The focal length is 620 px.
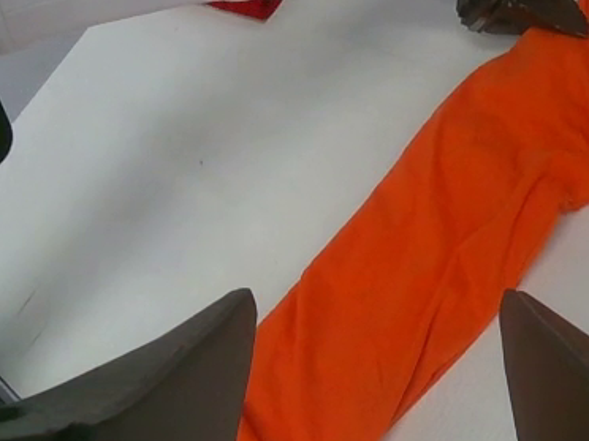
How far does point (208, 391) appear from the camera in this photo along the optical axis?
11.3 cm

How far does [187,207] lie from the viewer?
0.601 metres

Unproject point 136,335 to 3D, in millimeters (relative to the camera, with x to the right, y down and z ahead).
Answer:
(-137, 102, 564)

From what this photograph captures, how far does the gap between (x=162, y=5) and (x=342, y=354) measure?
10.38 inches

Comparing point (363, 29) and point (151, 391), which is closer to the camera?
point (151, 391)

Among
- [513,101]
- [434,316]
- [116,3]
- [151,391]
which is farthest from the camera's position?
[513,101]

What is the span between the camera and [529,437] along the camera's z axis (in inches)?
4.54

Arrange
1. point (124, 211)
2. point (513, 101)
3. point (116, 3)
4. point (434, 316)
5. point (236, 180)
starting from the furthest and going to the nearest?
1. point (124, 211)
2. point (236, 180)
3. point (513, 101)
4. point (434, 316)
5. point (116, 3)

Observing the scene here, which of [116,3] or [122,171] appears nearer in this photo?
[116,3]

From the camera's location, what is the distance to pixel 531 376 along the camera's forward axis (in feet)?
0.375

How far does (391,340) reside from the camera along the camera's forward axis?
440mm

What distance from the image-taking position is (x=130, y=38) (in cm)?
75.7

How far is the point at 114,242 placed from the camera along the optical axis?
62.5cm

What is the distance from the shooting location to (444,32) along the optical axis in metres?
0.555

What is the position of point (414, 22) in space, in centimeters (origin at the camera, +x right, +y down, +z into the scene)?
(11.3, -18.7, 57.6)

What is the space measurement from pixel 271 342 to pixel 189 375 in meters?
0.382

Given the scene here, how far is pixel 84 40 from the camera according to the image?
0.797 meters

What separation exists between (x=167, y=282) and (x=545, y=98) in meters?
0.361

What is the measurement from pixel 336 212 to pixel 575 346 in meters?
0.428

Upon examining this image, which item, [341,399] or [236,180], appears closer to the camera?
[341,399]

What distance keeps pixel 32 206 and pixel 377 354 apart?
0.443 metres

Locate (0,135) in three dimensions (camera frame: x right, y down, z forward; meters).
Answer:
(-0.166, -0.049, 0.378)

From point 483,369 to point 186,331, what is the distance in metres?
0.345
